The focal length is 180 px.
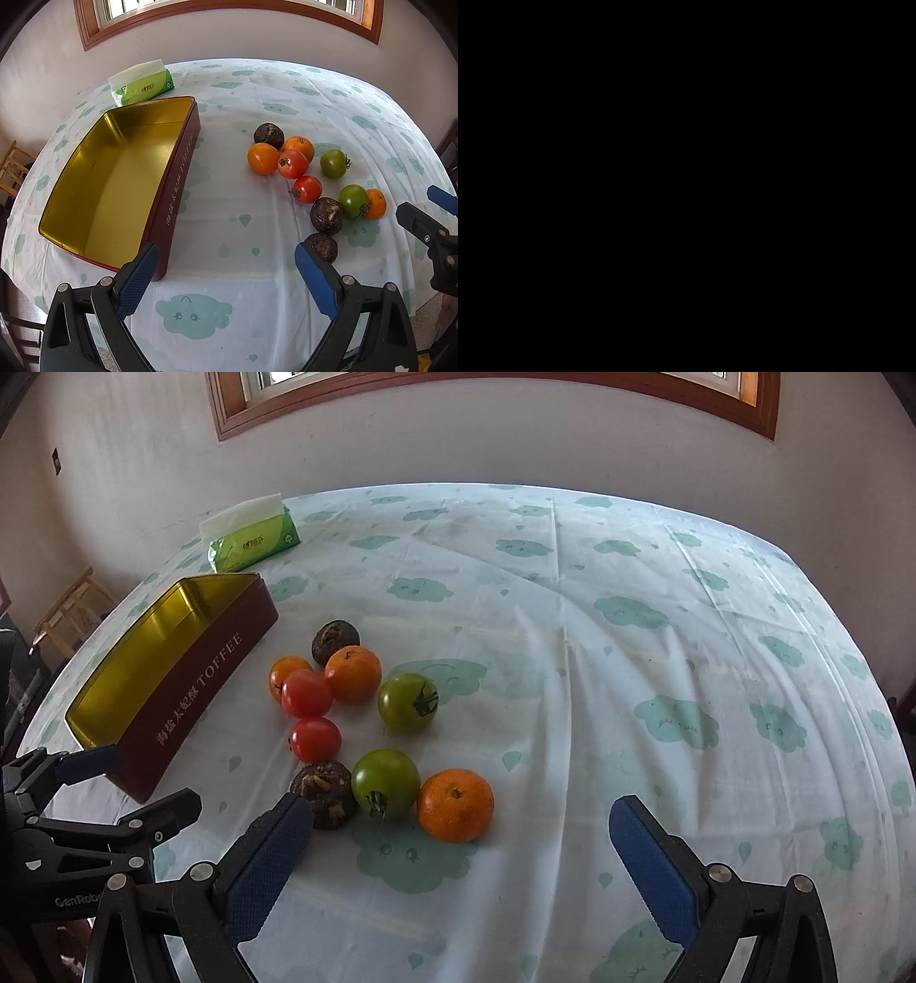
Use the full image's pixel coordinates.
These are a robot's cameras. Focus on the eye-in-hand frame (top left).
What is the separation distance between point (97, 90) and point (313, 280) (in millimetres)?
839

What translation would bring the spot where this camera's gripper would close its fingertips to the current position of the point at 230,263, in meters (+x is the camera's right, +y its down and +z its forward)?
(0.002, 0.028, 0.023)

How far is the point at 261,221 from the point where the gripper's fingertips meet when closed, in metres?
0.056

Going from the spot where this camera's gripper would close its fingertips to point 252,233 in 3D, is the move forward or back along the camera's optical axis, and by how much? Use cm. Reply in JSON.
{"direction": "forward", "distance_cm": 3.7}

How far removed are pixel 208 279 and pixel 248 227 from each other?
0.208ft

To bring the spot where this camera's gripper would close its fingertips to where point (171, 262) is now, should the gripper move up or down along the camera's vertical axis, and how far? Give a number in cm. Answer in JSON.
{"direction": "down", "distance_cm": 3.0}

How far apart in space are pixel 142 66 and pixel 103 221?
0.336 meters

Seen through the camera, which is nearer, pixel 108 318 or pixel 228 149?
pixel 108 318

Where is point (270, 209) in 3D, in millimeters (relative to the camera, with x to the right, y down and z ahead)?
(45, 15, 181)

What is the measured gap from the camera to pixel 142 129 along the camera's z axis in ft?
0.858

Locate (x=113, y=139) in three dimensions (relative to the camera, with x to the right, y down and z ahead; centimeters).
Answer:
(-20.9, -10.0, 26.1)

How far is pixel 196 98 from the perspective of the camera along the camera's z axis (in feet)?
1.031

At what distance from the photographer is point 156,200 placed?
0.130 m

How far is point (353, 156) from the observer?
0.726 feet

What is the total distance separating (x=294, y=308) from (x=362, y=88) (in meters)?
0.707

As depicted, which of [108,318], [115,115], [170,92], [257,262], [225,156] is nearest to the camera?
[108,318]

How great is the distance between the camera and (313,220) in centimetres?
15.9

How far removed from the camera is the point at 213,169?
0.212 meters

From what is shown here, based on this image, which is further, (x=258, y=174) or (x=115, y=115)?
(x=115, y=115)

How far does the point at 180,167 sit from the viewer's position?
18.0 cm

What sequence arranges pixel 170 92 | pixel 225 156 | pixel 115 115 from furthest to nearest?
pixel 170 92 > pixel 115 115 > pixel 225 156

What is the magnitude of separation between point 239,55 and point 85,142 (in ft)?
2.455

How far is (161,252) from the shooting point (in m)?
0.139

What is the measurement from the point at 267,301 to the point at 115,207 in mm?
198

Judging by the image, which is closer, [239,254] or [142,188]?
[239,254]

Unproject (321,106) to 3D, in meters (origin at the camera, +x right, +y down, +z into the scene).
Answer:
(0.196, -0.183, 0.296)

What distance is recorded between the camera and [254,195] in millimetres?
190
